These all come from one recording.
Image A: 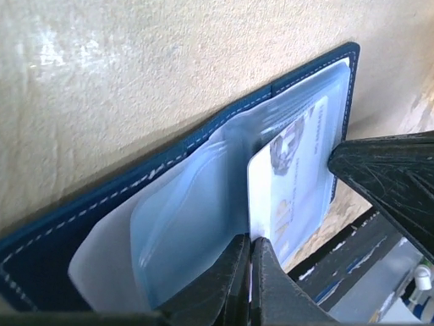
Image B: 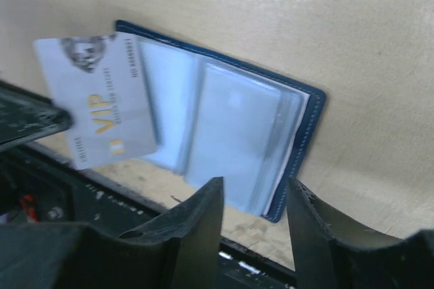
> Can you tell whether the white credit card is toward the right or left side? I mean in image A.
right
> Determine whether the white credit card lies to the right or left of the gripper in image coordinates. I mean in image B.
left
